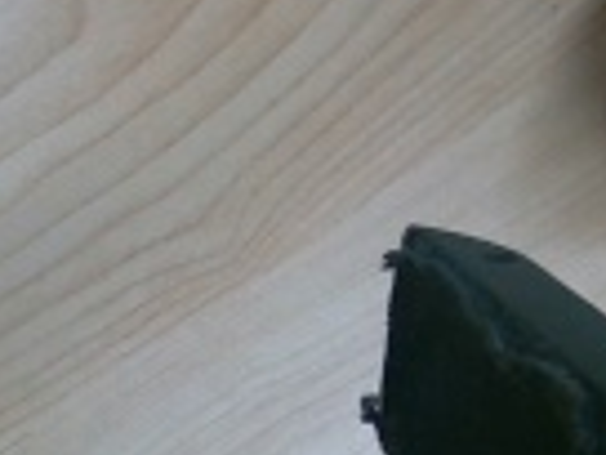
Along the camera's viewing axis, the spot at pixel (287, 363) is two hundred thirty-seven millimetres out.
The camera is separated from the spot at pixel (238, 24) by two hundred fifty millimetres.
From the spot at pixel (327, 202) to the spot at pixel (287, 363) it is forty-two millimetres.
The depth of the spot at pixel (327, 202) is two hundred forty-nine millimetres.
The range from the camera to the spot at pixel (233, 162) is two hundred forty-two millimetres.
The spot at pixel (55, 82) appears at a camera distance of two hundred twenty-nine millimetres.
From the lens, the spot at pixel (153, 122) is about two hundred thirty-six millimetres away.
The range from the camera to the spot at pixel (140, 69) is two hundred thirty-eight millimetres.
